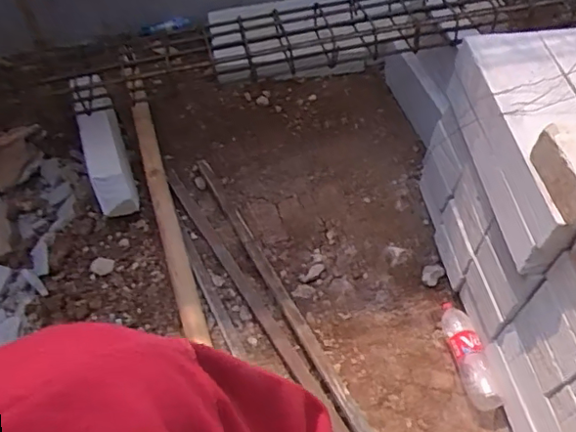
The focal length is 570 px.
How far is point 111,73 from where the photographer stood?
1700 mm

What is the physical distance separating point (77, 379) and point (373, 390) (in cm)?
142.0

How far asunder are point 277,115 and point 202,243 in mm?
652

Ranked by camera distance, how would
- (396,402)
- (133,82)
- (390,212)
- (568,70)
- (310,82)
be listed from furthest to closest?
(310,82) → (390,212) → (133,82) → (396,402) → (568,70)

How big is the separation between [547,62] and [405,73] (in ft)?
1.986

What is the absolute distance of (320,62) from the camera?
178.0cm

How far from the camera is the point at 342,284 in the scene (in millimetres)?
1788

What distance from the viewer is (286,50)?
177.7 cm

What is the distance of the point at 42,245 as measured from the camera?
1.813 metres

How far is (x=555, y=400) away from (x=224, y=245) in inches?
39.26

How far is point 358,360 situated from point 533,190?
0.679 meters

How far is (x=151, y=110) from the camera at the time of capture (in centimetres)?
204.8

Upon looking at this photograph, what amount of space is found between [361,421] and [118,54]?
1.264 metres

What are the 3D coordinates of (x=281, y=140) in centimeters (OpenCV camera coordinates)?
(-2.5, -27.6, 209.3)

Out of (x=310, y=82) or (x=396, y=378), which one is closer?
(x=396, y=378)

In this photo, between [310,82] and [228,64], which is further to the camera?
[310,82]

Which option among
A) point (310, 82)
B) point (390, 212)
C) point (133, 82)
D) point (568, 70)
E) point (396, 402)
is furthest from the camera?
point (310, 82)

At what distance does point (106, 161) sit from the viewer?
1.705 metres

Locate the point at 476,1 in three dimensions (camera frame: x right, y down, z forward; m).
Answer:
(0.608, -0.692, 1.850)

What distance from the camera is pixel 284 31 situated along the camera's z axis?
5.977 feet

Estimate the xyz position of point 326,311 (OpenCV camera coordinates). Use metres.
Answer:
(0.112, 0.281, 1.691)

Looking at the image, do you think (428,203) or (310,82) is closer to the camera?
(428,203)

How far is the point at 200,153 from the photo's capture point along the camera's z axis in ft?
6.682
